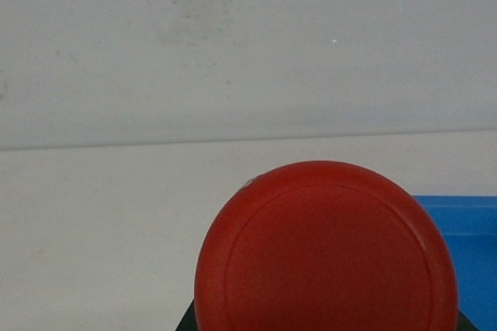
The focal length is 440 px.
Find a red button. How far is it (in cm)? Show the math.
Position in the image: (326, 289)
Edge pixels: (195, 279), (456, 279)
Span in pixels = 456 − 195 = 261 px
True span ≈ 3.8 cm
Depth = focal length × true span / span in pixels = 440 × 3.8 / 261 = 6.4 cm
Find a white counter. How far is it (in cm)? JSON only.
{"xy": [55, 238], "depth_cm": 42.2}
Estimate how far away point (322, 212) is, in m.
0.07
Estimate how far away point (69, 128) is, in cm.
53.2
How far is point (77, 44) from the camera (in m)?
0.49
